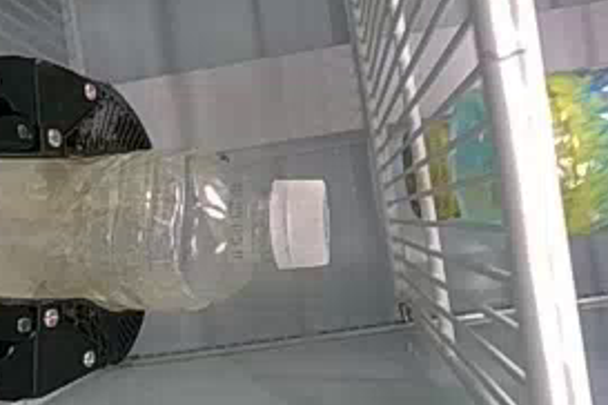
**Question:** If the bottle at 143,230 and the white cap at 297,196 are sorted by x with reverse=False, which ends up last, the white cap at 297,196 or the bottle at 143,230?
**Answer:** the white cap

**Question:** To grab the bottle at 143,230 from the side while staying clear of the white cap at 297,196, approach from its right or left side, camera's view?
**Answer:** left

